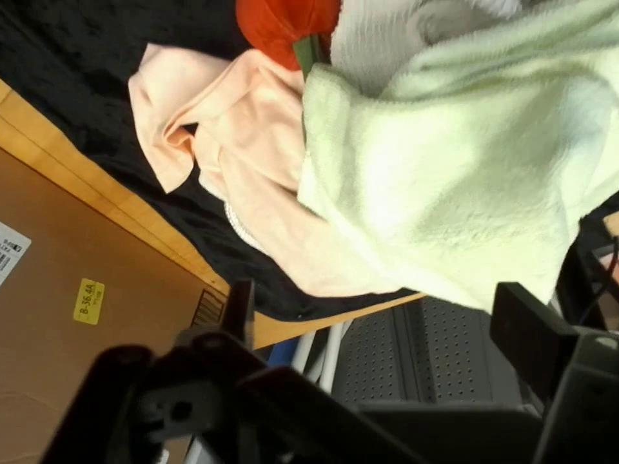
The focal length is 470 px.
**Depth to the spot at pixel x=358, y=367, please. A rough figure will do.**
roughly 132 cm

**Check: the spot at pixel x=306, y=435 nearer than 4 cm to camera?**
no

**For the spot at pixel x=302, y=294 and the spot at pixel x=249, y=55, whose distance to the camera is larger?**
the spot at pixel x=302, y=294

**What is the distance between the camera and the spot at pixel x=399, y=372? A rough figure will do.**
roughly 110 cm

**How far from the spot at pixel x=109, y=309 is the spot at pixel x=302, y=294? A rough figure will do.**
roughly 23 cm

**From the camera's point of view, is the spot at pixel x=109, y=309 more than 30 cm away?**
yes

